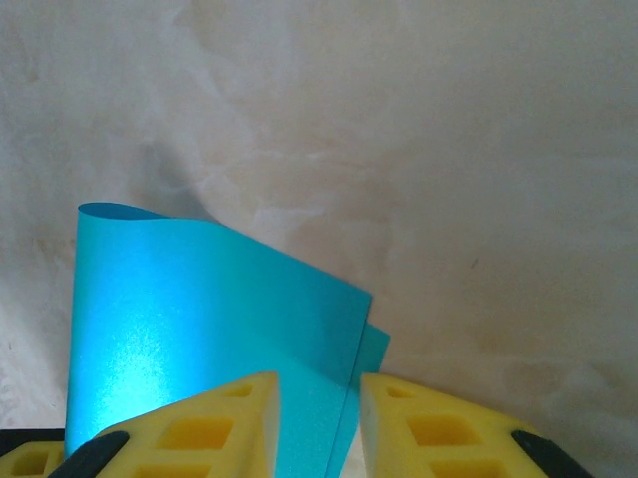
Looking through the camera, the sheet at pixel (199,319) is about 0.111 m away.
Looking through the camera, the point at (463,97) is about 0.067 m away.
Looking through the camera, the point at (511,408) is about 0.074 m away.
